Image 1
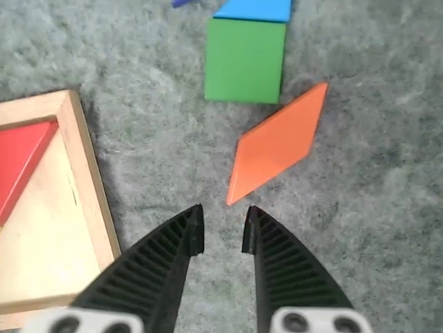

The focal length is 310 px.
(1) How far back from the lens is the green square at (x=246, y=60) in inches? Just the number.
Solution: 5.7
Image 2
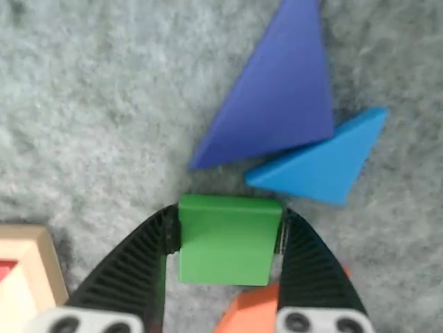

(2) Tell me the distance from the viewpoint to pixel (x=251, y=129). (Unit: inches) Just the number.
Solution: 3.8
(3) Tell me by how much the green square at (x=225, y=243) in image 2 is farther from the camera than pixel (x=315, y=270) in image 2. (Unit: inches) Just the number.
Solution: 0.8
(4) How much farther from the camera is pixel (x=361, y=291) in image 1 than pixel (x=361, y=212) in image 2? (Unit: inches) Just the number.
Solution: 2.1
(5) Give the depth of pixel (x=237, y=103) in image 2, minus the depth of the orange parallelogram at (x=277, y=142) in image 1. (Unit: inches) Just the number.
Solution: -2.3
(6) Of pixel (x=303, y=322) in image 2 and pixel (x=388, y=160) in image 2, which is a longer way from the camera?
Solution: pixel (x=388, y=160) in image 2
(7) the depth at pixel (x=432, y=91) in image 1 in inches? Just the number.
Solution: 6.0
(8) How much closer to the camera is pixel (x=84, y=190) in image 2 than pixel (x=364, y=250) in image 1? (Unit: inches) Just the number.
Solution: 2.1
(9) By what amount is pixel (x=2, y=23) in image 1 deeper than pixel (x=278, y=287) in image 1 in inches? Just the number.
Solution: 2.6
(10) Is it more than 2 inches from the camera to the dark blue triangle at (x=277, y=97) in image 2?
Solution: Yes.
